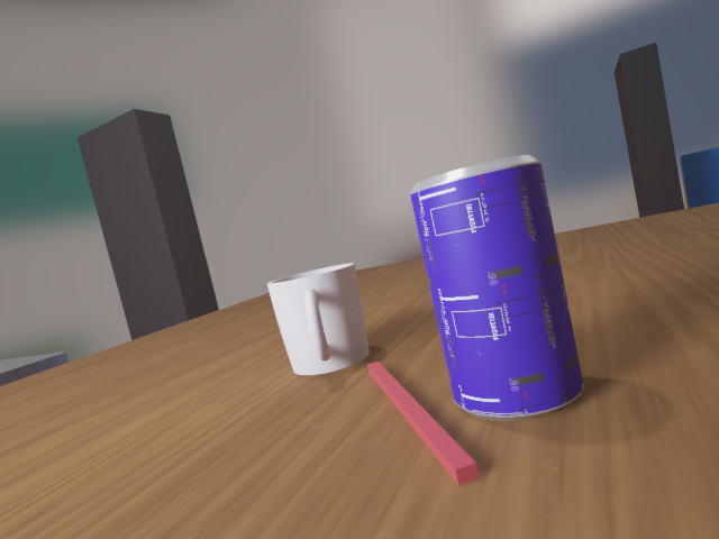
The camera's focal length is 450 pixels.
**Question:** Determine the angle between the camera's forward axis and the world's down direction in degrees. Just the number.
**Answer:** 86

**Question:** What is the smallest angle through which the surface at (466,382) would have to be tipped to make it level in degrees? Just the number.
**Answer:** 90

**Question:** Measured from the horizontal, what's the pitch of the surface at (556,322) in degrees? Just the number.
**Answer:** 90

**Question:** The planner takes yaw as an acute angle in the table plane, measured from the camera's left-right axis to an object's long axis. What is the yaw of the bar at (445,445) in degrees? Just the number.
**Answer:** 79

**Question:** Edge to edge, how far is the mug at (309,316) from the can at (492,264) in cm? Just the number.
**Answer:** 10

